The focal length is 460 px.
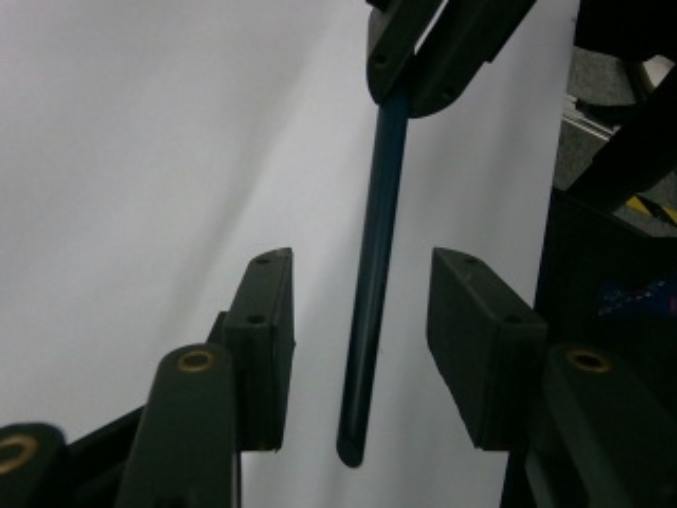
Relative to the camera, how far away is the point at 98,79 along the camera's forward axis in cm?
17.6

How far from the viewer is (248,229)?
169mm

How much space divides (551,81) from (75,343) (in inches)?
9.99

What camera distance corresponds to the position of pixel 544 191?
217 mm

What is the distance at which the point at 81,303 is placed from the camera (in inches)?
5.65

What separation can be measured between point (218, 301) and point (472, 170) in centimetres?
12.7

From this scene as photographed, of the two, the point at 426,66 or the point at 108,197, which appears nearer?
the point at 426,66

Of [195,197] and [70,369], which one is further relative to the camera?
[195,197]

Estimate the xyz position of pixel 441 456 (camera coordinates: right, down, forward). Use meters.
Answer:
(0.035, 0.069, 0.157)

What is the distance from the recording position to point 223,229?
166 millimetres

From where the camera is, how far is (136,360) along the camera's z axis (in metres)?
0.142

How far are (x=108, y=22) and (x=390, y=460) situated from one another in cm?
20.3

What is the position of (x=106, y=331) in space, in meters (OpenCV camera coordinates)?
(-0.074, 0.025, 0.143)

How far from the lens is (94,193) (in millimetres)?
158

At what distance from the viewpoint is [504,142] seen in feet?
0.727

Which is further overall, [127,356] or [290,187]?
[290,187]

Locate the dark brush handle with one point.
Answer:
(375,263)

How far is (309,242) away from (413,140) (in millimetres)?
72
